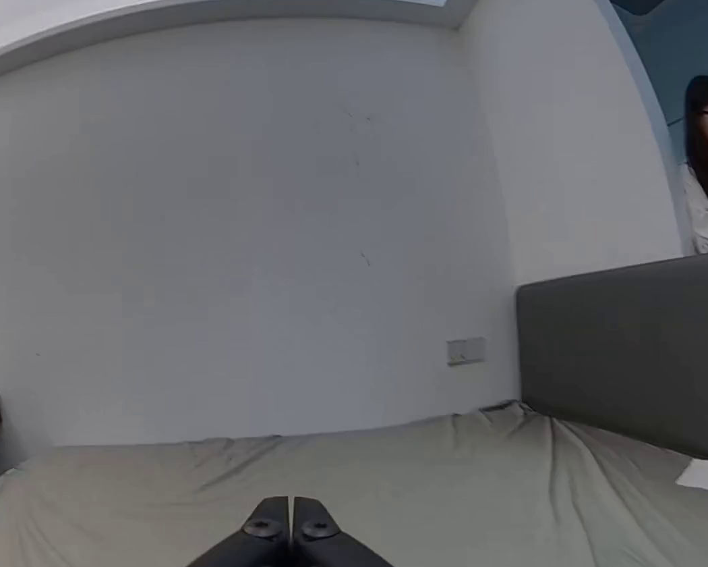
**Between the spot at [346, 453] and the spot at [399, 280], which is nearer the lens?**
Weighing the spot at [399, 280] against the spot at [346, 453] for camera distance, the nearer is the spot at [346, 453].

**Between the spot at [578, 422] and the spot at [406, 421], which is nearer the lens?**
Weighing the spot at [406, 421] against the spot at [578, 422] for camera distance, the nearer is the spot at [578, 422].

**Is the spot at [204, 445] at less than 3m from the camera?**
yes

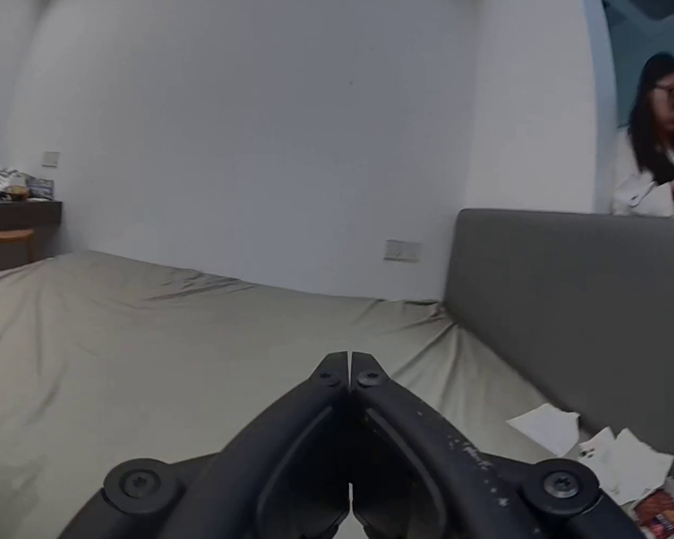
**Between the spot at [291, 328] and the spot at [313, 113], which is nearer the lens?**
Weighing the spot at [313, 113] against the spot at [291, 328] for camera distance, the nearer is the spot at [291, 328].

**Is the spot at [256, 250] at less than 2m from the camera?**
yes

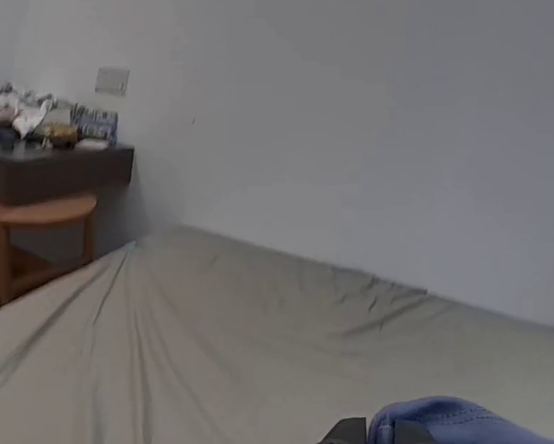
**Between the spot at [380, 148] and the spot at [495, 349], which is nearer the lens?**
Weighing the spot at [495, 349] against the spot at [380, 148] for camera distance, the nearer is the spot at [495, 349].

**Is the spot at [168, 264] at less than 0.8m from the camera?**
no

